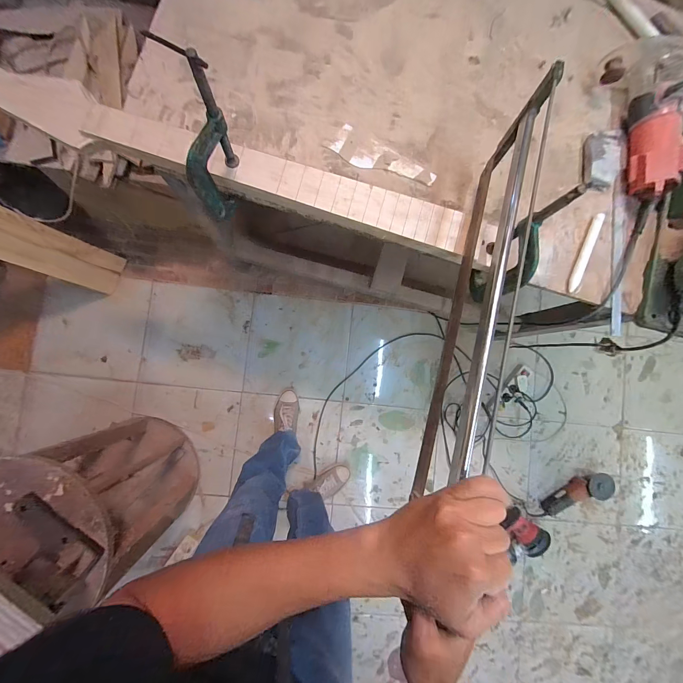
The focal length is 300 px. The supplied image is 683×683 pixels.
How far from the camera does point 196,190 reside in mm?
436

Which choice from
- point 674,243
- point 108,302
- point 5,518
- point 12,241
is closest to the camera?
point 674,243

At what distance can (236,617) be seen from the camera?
0.854 ft

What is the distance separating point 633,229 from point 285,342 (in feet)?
3.374

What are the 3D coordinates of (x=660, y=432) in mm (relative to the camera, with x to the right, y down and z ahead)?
(1340, 382, 1260)

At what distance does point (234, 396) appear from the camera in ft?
3.831

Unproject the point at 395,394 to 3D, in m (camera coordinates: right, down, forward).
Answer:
(0.220, 0.216, 1.219)

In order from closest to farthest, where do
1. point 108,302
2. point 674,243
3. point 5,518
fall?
1. point 674,243
2. point 5,518
3. point 108,302

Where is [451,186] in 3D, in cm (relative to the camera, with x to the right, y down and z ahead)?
(19.6, -27.6, 53.5)

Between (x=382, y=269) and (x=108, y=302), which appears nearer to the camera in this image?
(x=382, y=269)

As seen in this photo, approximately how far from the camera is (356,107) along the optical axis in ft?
1.744

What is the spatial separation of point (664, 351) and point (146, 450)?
2.118 metres

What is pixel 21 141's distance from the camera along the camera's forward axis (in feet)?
2.707

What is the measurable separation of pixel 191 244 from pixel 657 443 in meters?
2.099

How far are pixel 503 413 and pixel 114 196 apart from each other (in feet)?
5.449

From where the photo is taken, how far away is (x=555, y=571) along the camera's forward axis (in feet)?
3.907

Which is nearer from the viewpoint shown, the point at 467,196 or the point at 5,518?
the point at 467,196

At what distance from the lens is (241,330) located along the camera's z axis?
1.187 metres

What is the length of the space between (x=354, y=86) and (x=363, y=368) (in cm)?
88.5

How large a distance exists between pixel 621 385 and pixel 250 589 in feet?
5.269

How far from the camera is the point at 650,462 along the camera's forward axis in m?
1.245

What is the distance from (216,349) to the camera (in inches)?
46.43
